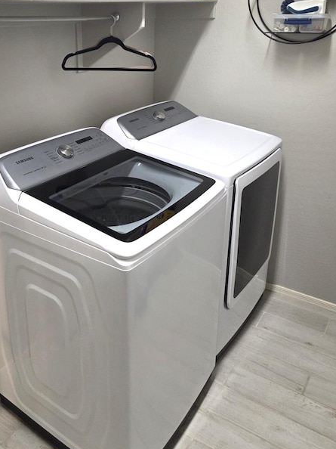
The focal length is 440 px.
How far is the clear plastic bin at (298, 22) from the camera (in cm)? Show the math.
Edge pixels: (272, 24), (331, 23)
Physical span ≈ 26.6 cm
Span in pixels = √((331 − 272)² + (24 − 23)²) = 59 px
Depth = focal length × physical span / span in pixels = 440 × 26.6 / 59 = 198.4 cm
